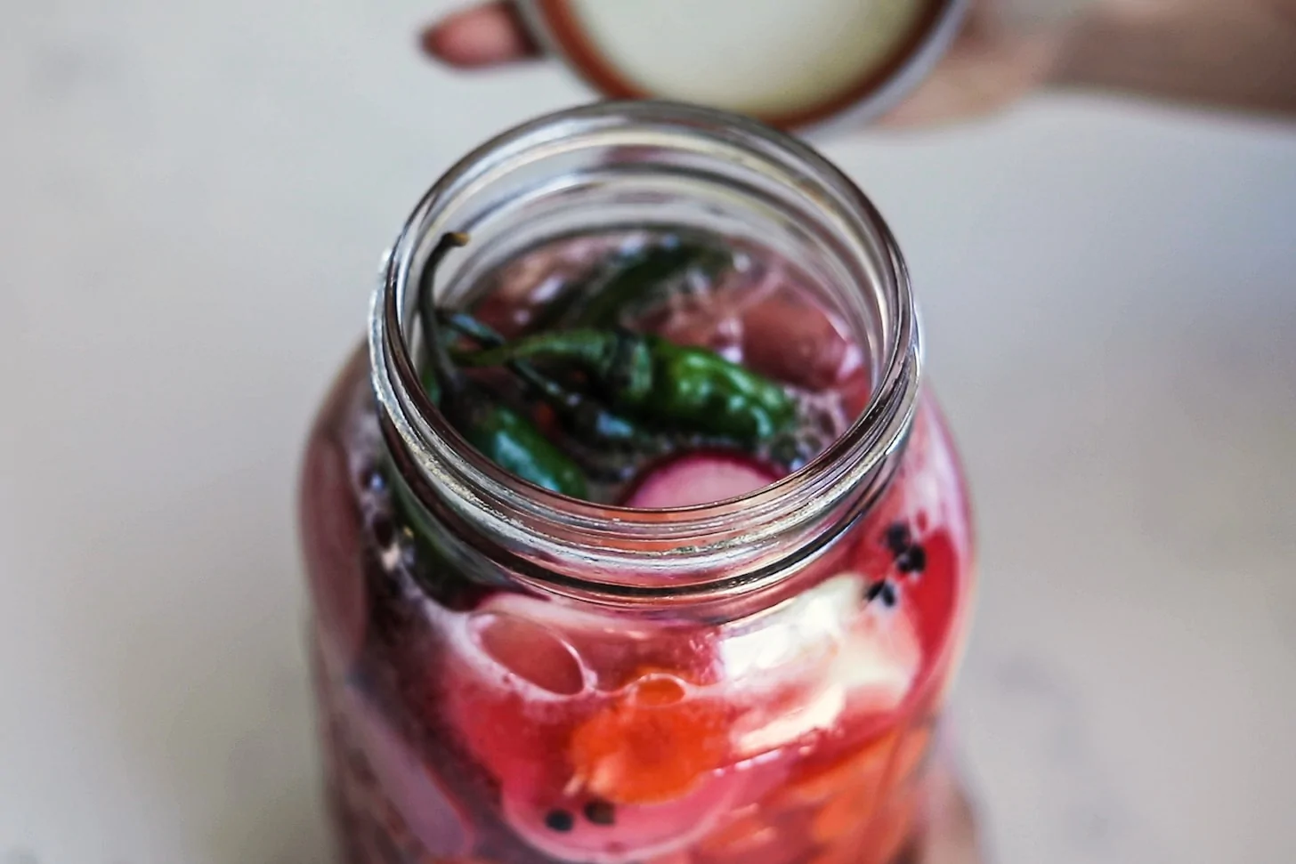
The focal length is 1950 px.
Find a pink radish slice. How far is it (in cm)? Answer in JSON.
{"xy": [700, 480], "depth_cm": 30.9}
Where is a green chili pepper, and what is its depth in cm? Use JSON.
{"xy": [662, 381], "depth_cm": 30.9}
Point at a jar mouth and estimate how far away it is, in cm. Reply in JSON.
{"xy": [653, 533], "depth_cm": 26.9}
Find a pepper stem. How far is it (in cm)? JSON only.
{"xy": [429, 315], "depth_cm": 29.8}
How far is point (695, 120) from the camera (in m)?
0.322
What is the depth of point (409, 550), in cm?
30.7
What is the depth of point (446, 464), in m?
0.277
